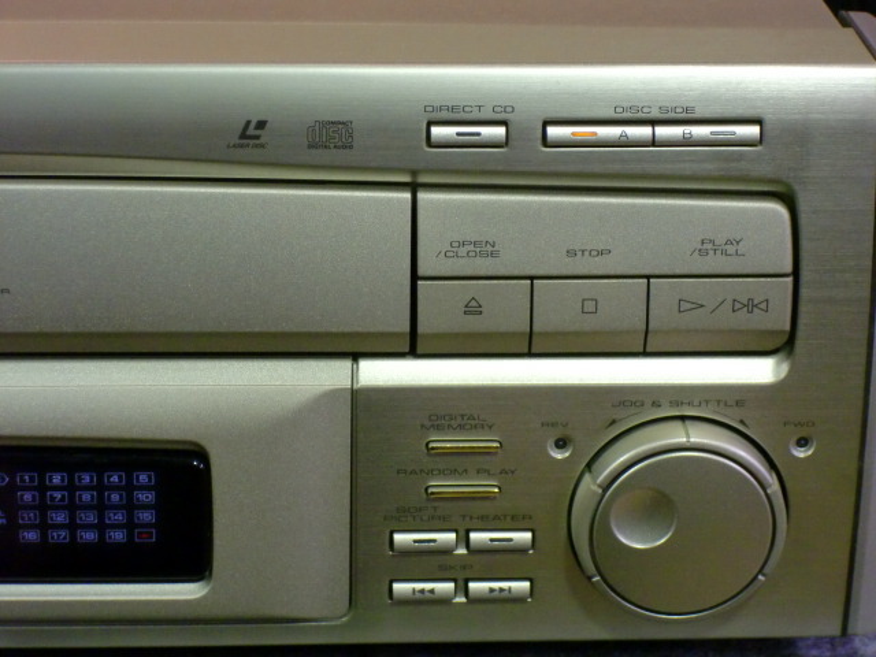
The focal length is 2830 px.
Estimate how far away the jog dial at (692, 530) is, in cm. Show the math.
Edge pixels: (569, 518), (788, 518)
Actual span ≈ 4.4 cm
Span in pixels = 788 − 569 = 219 px
Distance from the camera = focal length × actual span ÷ span in pixels = 2830 × 4.4 ÷ 219 = 56.9 cm
